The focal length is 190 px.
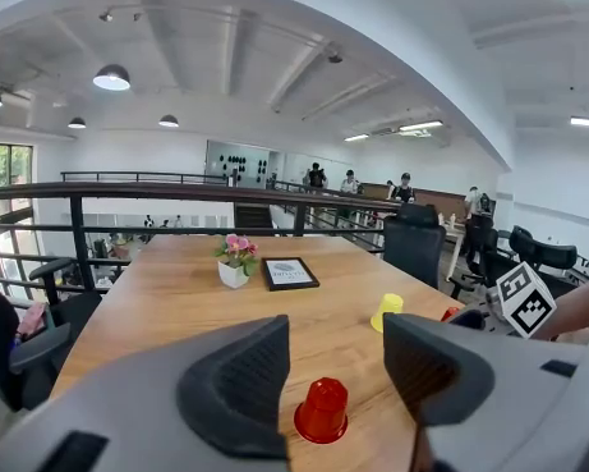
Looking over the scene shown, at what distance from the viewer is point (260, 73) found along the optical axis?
3.67 m

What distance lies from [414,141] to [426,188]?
1454mm

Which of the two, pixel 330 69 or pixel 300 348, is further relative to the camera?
pixel 330 69

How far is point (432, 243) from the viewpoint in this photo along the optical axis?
1192 mm

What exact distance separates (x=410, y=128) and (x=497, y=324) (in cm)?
499.7

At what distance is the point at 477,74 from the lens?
129.5 cm

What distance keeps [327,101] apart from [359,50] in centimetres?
394.7

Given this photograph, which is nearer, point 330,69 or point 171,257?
point 171,257

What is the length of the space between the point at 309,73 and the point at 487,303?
4.77m

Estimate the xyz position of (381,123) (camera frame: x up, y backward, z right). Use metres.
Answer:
(3.117, -4.410, 2.293)

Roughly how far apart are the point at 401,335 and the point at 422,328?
1.2 centimetres

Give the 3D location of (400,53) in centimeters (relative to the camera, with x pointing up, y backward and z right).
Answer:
(138.5, -94.1, 73.0)

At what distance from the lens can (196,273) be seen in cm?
58.3

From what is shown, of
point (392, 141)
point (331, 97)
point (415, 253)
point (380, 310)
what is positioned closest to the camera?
point (380, 310)

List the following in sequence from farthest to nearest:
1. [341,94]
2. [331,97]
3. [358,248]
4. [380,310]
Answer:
[331,97] > [341,94] > [358,248] > [380,310]

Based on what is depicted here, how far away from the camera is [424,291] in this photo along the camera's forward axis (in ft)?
1.89

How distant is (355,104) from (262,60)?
2461mm

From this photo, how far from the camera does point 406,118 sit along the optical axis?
3.77 metres

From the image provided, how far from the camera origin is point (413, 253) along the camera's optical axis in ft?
4.12

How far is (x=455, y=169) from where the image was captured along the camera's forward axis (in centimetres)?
346.4

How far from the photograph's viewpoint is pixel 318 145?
5.45 m

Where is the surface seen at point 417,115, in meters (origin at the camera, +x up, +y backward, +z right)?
(2.914, -3.503, 2.843)

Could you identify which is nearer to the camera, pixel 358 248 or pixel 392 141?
pixel 358 248
